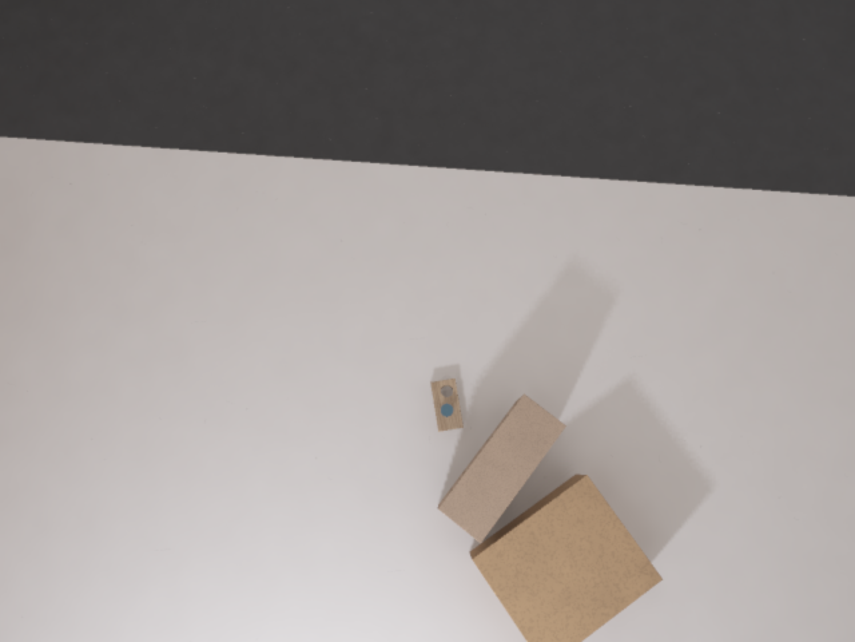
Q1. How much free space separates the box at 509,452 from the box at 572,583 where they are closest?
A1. 1.3 centimeters

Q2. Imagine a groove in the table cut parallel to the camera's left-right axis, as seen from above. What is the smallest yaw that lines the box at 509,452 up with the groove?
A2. 52°

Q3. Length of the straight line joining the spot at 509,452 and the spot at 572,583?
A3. 20.6 centimeters

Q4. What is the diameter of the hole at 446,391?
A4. 2.1 centimeters

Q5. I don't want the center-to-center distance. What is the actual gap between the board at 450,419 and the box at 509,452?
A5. 4.3 centimeters

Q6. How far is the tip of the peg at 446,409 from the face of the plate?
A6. 1.3 centimeters

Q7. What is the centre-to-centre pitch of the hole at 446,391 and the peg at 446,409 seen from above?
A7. 3.2 centimeters

